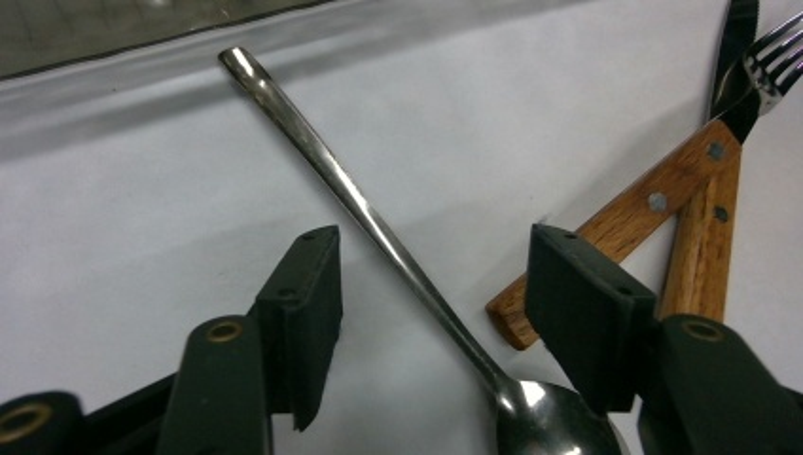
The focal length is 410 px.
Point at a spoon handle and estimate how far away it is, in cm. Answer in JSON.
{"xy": [241, 63], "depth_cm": 13.2}
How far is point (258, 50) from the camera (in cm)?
13.6
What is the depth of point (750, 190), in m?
0.153
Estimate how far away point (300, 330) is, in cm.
6.6
